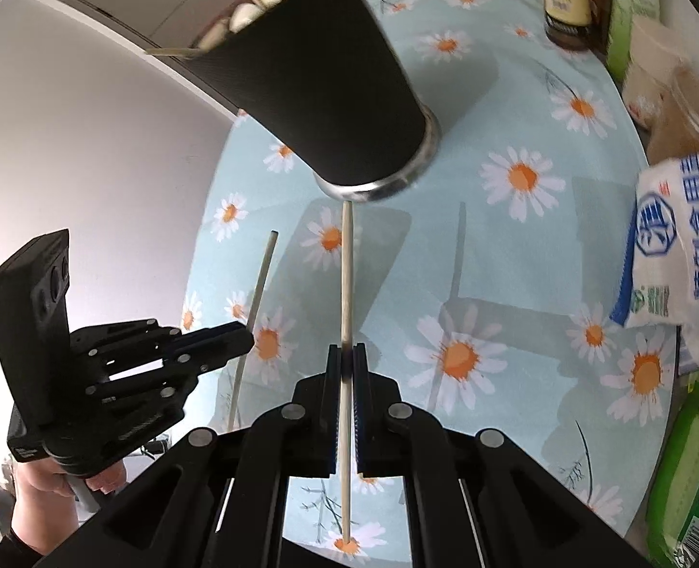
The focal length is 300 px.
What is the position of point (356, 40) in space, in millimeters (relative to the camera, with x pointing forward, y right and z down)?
(114, 4, -124)

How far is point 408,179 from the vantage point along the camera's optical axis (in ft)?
0.70

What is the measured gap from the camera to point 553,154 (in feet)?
0.54

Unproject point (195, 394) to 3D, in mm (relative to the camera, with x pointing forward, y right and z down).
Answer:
(280, -169, 123)

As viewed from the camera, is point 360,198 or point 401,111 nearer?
point 401,111

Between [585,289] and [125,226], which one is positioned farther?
[125,226]

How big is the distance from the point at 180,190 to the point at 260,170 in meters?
1.31

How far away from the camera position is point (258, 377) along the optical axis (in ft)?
0.80

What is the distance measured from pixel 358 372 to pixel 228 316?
0.21 metres

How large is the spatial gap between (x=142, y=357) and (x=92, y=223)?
124.8 cm

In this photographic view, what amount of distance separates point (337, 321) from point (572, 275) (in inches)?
6.62

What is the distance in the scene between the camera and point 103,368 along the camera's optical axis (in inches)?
5.19

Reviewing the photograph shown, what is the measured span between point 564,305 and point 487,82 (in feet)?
0.65

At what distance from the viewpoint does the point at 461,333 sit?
0.578ft

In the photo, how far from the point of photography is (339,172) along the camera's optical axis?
20.8 cm

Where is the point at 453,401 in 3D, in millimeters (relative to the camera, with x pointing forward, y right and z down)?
(168, 65, 74)

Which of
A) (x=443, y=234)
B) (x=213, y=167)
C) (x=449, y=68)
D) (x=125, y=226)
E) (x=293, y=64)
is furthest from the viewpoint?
(x=213, y=167)

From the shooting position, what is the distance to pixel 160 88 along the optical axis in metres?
1.05

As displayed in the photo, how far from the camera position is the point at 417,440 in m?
0.07

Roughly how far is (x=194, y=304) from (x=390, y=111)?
0.929 feet

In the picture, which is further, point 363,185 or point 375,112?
point 363,185

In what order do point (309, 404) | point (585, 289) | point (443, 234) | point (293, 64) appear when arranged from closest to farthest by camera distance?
point (309, 404), point (293, 64), point (585, 289), point (443, 234)

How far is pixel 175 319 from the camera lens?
1.34 meters
